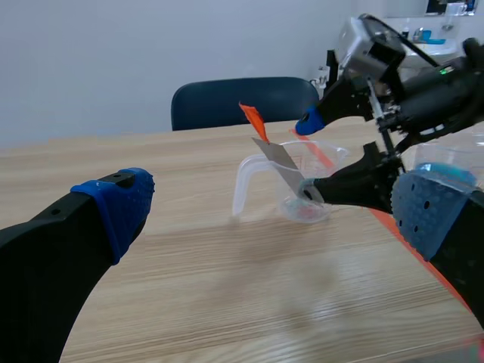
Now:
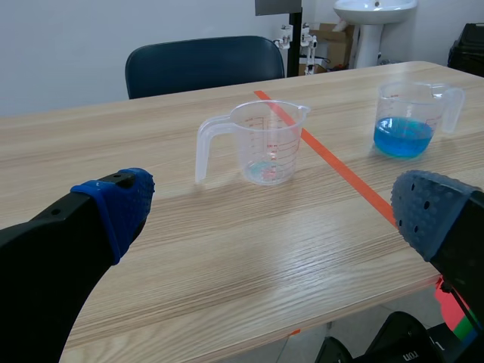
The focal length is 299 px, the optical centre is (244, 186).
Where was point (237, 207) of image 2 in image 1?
[272, 242]
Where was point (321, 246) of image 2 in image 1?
[356, 289]
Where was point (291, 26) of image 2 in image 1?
[328, 68]
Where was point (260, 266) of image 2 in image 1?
[293, 304]
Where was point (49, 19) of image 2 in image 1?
[110, 57]
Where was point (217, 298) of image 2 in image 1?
[249, 332]
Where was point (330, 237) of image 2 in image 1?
[365, 280]
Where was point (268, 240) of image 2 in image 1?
[302, 278]
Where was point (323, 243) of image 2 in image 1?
[358, 286]
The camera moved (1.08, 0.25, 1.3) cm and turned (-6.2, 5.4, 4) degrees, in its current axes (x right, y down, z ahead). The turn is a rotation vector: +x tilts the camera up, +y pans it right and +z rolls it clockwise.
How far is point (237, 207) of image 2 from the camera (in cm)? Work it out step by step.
Same point in image 1: (272, 242)
Lens distortion: small
With the camera's turn undone = (272, 242) rotated by (6.2, -5.4, -4) degrees = (246, 208)
Parallax in x = 246 - 237 = 9 px, too small to triangulate
Depth ≈ 35.4 cm
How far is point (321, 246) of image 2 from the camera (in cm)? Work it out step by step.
Same point in image 1: (356, 289)
Lens distortion: small
With the camera's turn undone = (356, 289) rotated by (6.2, -5.4, -4) degrees = (328, 245)
Parallax in x = 328 - 321 = 7 px, too small to triangulate
Depth ≈ 30.1 cm
